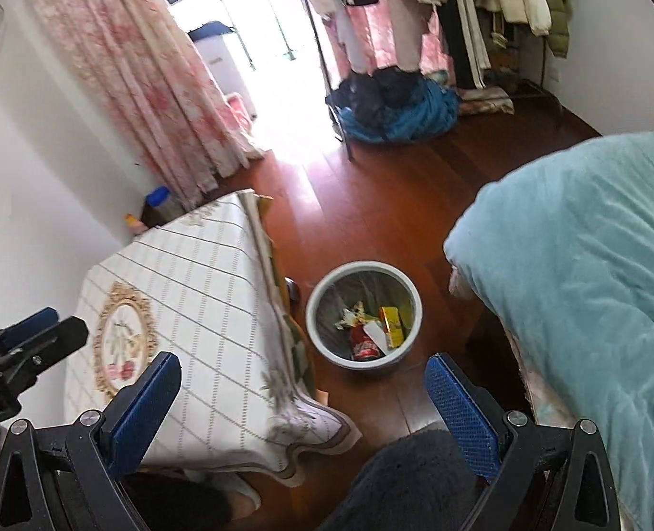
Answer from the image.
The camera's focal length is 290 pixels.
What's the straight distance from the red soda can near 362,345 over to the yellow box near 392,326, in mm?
83 mm
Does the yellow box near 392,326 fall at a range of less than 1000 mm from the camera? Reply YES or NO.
YES
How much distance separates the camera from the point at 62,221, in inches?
31.1 in
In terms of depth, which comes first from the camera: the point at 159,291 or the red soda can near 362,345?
the point at 159,291
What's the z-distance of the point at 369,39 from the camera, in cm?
110.0 cm
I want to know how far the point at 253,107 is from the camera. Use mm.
1814 mm
